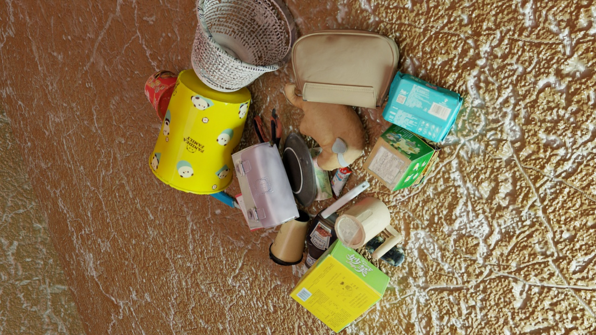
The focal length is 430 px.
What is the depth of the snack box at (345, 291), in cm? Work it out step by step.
Opposite edges: (364, 258), (317, 317)
Real size ≈ 18.5 cm
Size in the image = √((364 - 317)² + (317 - 258)²) = 75 px
Depth = focal length · real size / size in the image = 430 · 18.5 / 75 = 106.1 cm
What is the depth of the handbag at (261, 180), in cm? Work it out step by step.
Opposite edges: (248, 146), (274, 227)
Real size ≈ 20.5 cm
Size in the image = √((274 - 248)² + (227 - 146)²) = 85 px
Depth = focal length · real size / size in the image = 430 · 20.5 / 85 = 103.7 cm
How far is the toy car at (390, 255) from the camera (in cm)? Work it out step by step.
Opposite edges: (368, 241), (404, 260)
Real size ≈ 9.1 cm
Size in the image = √((404 - 368)² + (260 - 241)²) = 41 px
Depth = focal length · real size / size in the image = 430 · 9.1 / 41 = 95.4 cm
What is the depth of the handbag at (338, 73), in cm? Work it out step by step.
Opposite edges: (291, 60), (398, 60)
Real size ≈ 21.2 cm
Size in the image = 398 - 291 = 107 px
Depth = focal length · real size / size in the image = 430 · 21.2 / 107 = 85.2 cm
